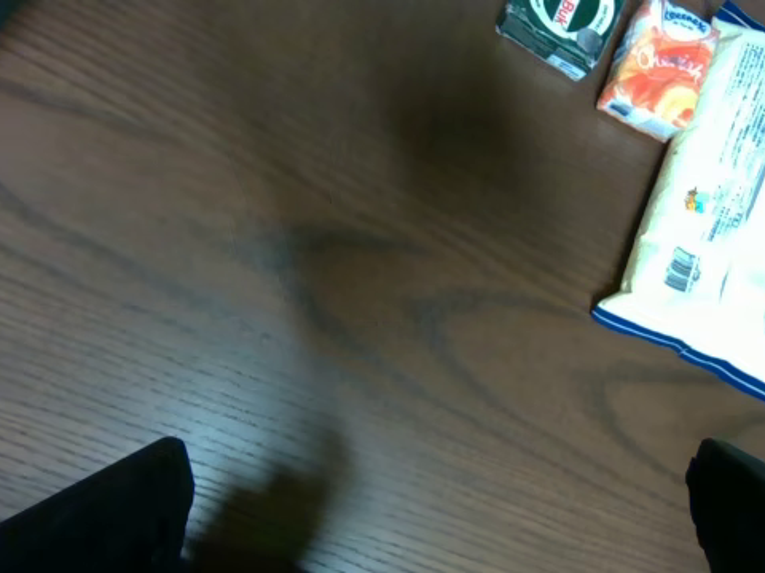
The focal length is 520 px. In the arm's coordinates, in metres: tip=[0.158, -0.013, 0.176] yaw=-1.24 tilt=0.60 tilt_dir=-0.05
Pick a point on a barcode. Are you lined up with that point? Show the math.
Barcode: pixel (681, 272)
Going straight down, the gripper lands at: (345, 382)
Offset right in the picture ~ 0.185 m
Offset up in the picture ~ 0.062 m
Picture right, in the arm's axes = (cos(yaw), sin(yaw)) = (cos(-1.24), sin(-1.24)) = (0.325, -0.946)
Picture up, in the arm's axes = (-sin(yaw), cos(yaw)) = (0.946, 0.325)
Move = offset right * picture right + offset up * picture up = 0.185 * (0.325, -0.946) + 0.062 * (0.946, 0.325) = (0.119, -0.155) m
Target = tip + move = (0.158, -0.013) + (0.119, -0.155) = (0.277, -0.168) m
Distance to move = sqrt(0.119**2 + (-0.155)**2) = 0.195 m
Lined up (within 0.02 m)? 0.195 >= 0.02, so no
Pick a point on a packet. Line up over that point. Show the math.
Packet: pixel (666, 48)
Going straight down, the gripper lands at: (345, 382)
Offset right in the picture ~ 0.177 m
Offset up in the picture ~ 0.194 m
Picture right, in the arm's axes = (cos(yaw), sin(yaw)) = (cos(-1.24), sin(-1.24)) = (0.325, -0.946)
Picture up, in the arm's axes = (-sin(yaw), cos(yaw)) = (0.946, 0.325)
Move = offset right * picture right + offset up * picture up = 0.177 * (0.325, -0.946) + 0.194 * (0.946, 0.325) = (0.241, -0.104) m
Target = tip + move = (0.158, -0.013) + (0.241, -0.104) = (0.399, -0.117) m
Distance to move = sqrt(0.241**2 + (-0.104)**2) = 0.262 m
Lined up to begin with (within 0.02 m)? 0.262 >= 0.02, so no
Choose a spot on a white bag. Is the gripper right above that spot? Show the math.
White bag: pixel (724, 296)
Going straight down, the gripper lands at: (345, 382)
Offset right in the picture ~ 0.208 m
Offset up in the picture ~ 0.049 m
Picture right, in the arm's axes = (cos(yaw), sin(yaw)) = (cos(-1.24), sin(-1.24)) = (0.325, -0.946)
Picture up, in the arm's axes = (-sin(yaw), cos(yaw)) = (0.946, 0.325)
Move = offset right * picture right + offset up * picture up = 0.208 * (0.325, -0.946) + 0.049 * (0.946, 0.325) = (0.114, -0.181) m
Target = tip + move = (0.158, -0.013) + (0.114, -0.181) = (0.272, -0.194) m
Distance to move = sqrt(0.114**2 + (-0.181)**2) = 0.214 m
Lined up (within 0.02 m)? 0.214 >= 0.02, so no
